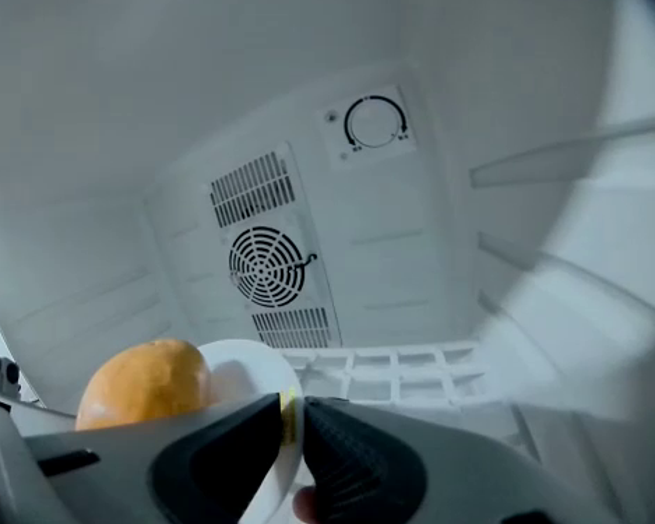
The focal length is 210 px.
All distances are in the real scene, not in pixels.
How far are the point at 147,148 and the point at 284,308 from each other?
0.20m

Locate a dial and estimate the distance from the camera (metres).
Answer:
(376,122), 0.146 metres

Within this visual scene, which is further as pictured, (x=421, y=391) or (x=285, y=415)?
(x=421, y=391)

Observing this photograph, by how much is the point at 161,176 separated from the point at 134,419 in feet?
0.80

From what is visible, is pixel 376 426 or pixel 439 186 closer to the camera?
pixel 376 426

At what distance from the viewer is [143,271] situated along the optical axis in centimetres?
20.6

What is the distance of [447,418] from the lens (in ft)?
0.31

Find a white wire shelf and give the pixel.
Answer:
(401, 370)

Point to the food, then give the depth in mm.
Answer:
(144, 384), 75 mm

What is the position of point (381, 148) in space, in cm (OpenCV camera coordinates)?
(4.2, -8.4, 15.1)

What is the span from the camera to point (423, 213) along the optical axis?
15.5 cm

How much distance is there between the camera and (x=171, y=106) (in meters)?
0.11

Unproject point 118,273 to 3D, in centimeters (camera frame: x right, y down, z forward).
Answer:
(-24.3, 0.6, 17.4)

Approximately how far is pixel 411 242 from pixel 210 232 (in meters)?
0.19

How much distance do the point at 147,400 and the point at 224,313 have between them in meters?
0.16

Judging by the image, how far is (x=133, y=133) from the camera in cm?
10.7

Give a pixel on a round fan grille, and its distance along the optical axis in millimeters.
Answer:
[266, 266], 183 millimeters

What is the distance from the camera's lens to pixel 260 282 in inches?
7.43

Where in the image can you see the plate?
(249, 370)

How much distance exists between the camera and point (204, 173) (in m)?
0.18

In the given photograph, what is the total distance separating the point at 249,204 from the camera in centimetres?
18.5

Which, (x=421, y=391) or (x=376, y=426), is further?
(x=421, y=391)
